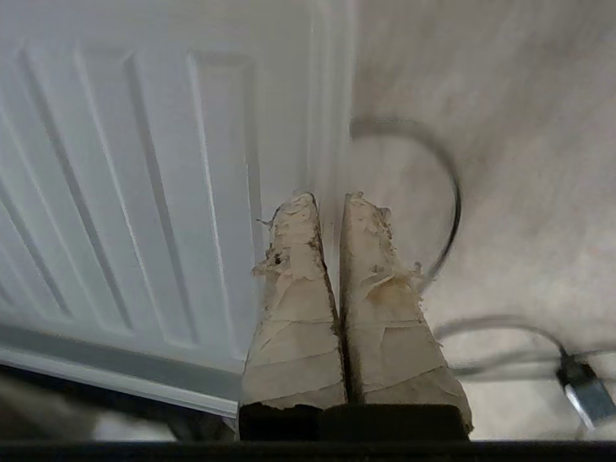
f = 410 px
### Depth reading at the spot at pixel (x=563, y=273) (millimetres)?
About 508 mm.

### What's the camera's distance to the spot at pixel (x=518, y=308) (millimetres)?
Its depth is about 529 mm.

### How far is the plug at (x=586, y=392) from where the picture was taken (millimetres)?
I'd estimate 574 mm.

